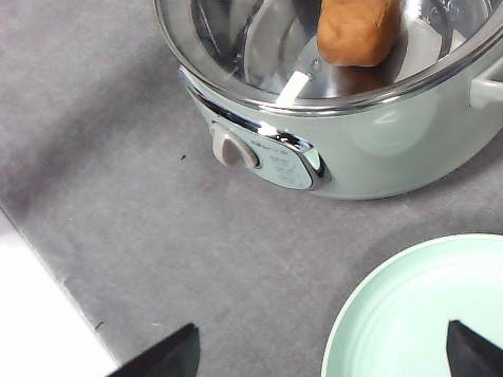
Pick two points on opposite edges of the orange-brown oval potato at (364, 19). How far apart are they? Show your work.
Actual size ≈ 5.6 cm
Edge pixels: (320, 19), (399, 19)
Size in pixels = 399 − 320 = 79 px
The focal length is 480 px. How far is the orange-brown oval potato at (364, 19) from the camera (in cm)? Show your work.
Depth = focal length × actual size ÷ size in pixels = 480 × 5.6 ÷ 79 = 34.0 cm
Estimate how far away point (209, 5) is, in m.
0.34
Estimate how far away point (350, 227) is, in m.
0.37
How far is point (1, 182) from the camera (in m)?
0.46
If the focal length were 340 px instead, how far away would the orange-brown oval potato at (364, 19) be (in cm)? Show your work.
Depth = focal length × actual size ÷ size in pixels = 340 × 5.6 ÷ 79 = 24.1 cm
